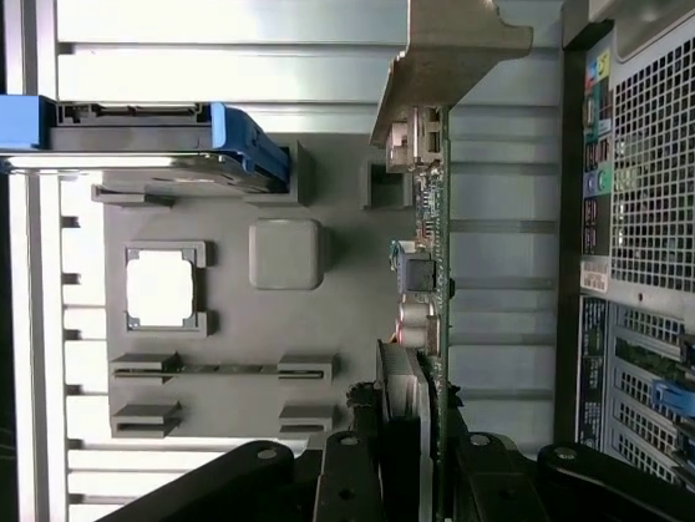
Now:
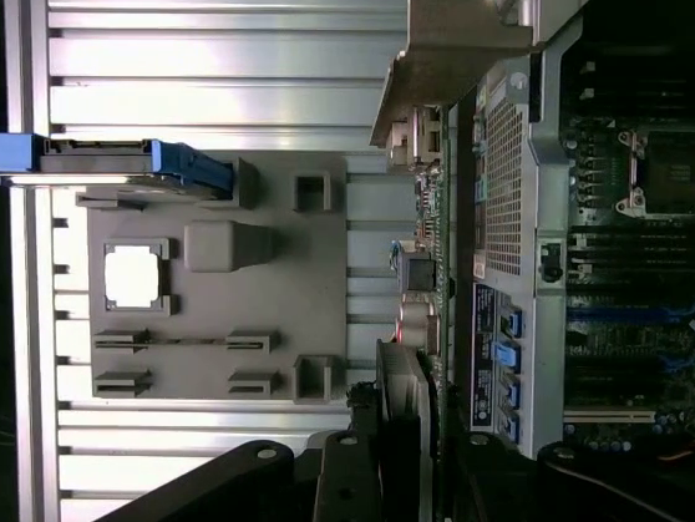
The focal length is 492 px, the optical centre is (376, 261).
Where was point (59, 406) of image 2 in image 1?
[69, 445]
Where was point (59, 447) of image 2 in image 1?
[69, 495]
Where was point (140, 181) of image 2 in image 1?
[188, 163]
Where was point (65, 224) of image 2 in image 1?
[76, 224]
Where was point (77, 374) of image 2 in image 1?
[92, 408]
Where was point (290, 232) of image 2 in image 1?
[354, 234]
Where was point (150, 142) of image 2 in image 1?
[207, 107]
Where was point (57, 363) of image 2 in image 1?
[67, 393]
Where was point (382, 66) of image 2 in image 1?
hidden
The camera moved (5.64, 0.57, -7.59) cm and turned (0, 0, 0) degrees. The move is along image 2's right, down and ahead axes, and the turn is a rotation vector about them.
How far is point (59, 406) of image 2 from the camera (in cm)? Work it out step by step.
In image 1: (69, 445)
Lens distortion: small
With the camera's turn undone = (69, 445) rotated by (0, 0, 0) degrees = (69, 445)
Shift in y = 445 - 406 = 39 px
Pixels from centre = 445 - 261 = 184 px
Depth = (focal length * move down - pixels from centre * move ahead) / shift = (492 * 0.57 - 184 * (-7.59)) / 39 = (280.44 - (-1396.56)) / 39 = 1677 / 39 = 43.0 cm
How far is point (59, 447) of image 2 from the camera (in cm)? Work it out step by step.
In image 1: (69, 495)
Lens distortion: small
With the camera's turn undone = (69, 495) rotated by (0, 0, 0) degrees = (69, 495)
Shift in y = 495 - 447 = 48 px
Pixels from centre = 495 - 261 = 234 px
Depth = (focal length * move down - pixels from centre * move ahead) / shift = (492 * 0.57 - 234 * (-7.59)) / 48 = (280.44 - (-1776.06)) / 48 = 2056.5 / 48 = 42.8 cm
